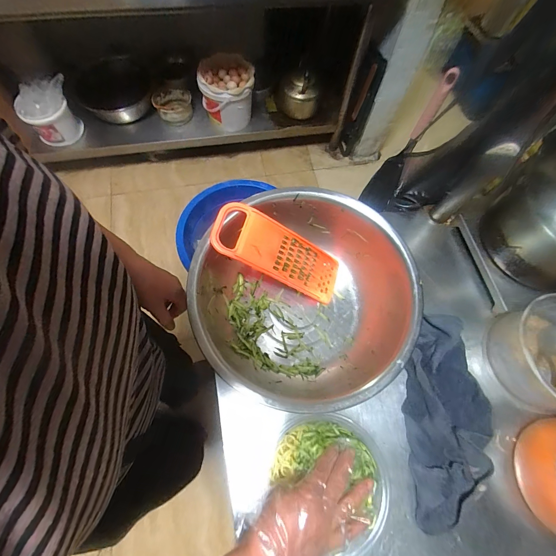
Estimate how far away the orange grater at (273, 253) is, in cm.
49.8
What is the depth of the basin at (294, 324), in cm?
47.2
